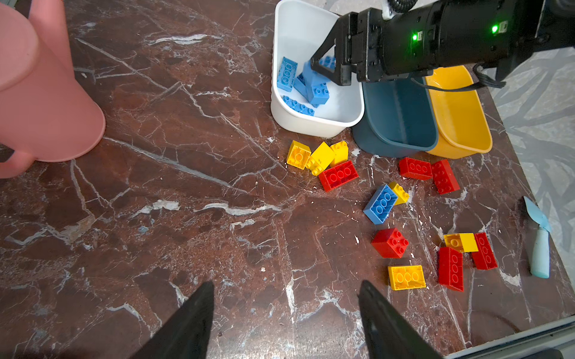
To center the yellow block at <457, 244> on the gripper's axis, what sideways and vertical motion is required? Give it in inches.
right 12.9, down 7.4
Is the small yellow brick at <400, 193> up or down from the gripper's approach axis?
down
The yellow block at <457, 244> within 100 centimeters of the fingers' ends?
yes
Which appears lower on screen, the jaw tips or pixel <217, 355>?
pixel <217, 355>
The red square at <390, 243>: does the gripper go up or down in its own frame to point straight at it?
down
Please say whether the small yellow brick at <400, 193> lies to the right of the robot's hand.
yes
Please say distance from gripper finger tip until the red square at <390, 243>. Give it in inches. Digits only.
10.9
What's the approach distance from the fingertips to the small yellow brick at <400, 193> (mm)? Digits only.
253
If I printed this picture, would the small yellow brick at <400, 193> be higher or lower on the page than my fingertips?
higher
